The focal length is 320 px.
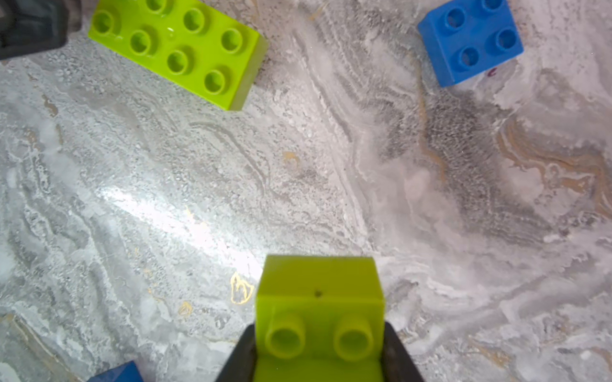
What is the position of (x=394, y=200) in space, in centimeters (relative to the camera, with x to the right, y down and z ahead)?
(4.6, 0.4, 16.9)

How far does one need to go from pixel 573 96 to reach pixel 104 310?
0.897ft

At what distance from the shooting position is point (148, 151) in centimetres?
17.5

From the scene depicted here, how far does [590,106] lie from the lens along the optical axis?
0.494 feet

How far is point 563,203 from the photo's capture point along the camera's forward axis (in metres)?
0.161

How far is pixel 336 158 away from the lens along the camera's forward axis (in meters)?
0.167

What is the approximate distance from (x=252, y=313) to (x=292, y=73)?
12.5cm

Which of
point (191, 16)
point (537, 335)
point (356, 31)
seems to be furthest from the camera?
point (537, 335)

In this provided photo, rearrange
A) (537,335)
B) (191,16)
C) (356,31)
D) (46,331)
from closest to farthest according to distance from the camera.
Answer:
(191,16)
(356,31)
(537,335)
(46,331)

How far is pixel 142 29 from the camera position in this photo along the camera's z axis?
121 mm

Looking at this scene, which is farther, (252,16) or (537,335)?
(537,335)

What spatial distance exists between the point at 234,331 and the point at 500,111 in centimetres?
18.0

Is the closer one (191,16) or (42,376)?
(191,16)

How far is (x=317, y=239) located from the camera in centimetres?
17.7

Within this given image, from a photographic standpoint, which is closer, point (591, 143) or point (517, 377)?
point (591, 143)

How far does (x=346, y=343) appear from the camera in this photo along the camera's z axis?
0.082 meters

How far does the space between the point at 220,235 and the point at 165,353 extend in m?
0.076

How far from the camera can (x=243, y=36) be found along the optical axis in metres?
0.121

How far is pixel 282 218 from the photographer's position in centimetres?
17.6

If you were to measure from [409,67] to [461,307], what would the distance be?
122 millimetres

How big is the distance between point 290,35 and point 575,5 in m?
0.136

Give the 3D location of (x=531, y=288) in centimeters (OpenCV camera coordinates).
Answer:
(11.9, 4.7, 17.1)

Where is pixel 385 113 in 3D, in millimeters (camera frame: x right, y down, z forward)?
(41, -37, 160)
